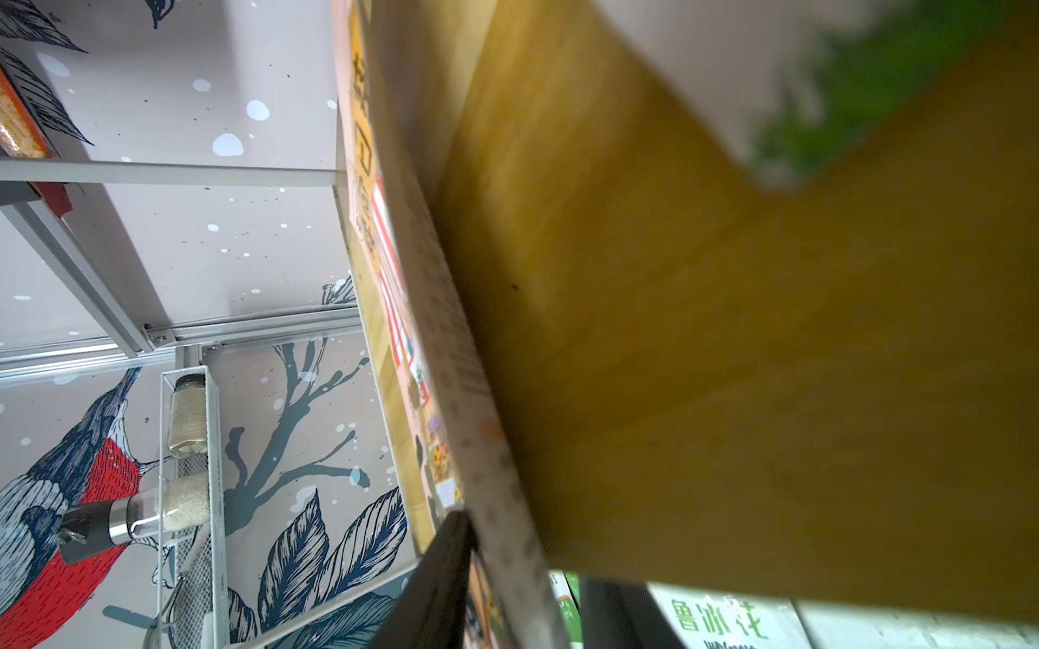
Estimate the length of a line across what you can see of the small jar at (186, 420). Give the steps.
True size ~ 11.2 cm
Edge pixels: (185, 375), (187, 456)
Size in pixels = sqrt((187 - 185)**2 + (456 - 375)**2) = 81 px
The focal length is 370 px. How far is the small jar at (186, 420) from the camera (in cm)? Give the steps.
Distance from the camera = focal length * true size / size in pixels = 370 * 11.2 / 81 = 51.2 cm
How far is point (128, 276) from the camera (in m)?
0.52
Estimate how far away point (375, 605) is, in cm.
57.8
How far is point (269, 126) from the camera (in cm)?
45.1
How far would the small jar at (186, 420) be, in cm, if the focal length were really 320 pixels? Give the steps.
Distance from the camera = focal length * true size / size in pixels = 320 * 11.2 / 81 = 44.2 cm
